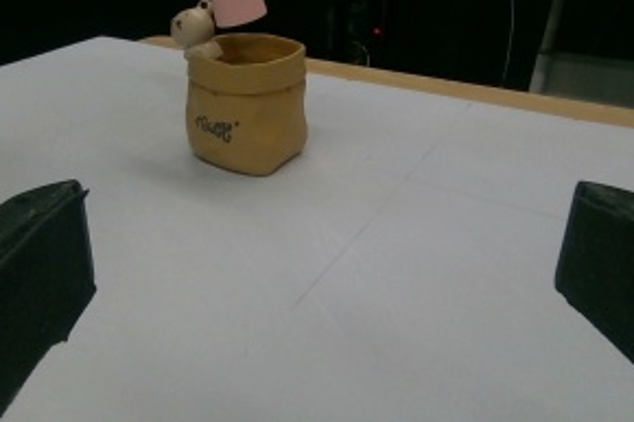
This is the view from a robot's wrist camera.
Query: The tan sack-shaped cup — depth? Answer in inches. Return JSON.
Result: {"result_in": 11.6}
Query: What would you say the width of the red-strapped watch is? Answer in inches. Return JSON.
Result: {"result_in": null}
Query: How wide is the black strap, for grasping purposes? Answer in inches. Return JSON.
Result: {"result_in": null}
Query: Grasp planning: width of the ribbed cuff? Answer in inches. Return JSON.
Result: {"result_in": null}
